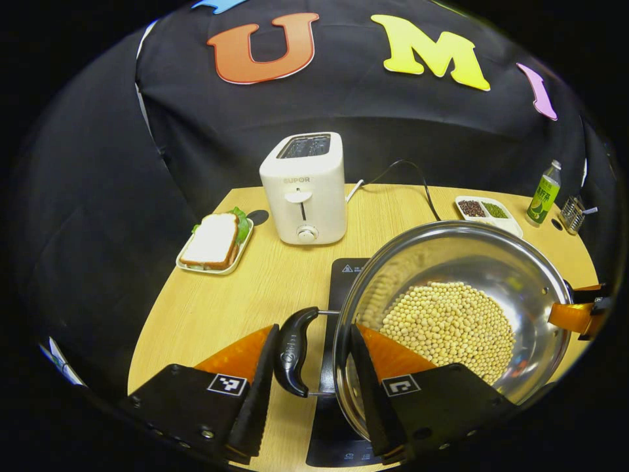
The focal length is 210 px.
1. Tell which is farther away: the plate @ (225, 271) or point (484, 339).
the plate @ (225, 271)
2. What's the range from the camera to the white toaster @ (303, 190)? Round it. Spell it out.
twenty-seven centimetres
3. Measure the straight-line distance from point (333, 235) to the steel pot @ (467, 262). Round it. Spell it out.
twenty-one centimetres
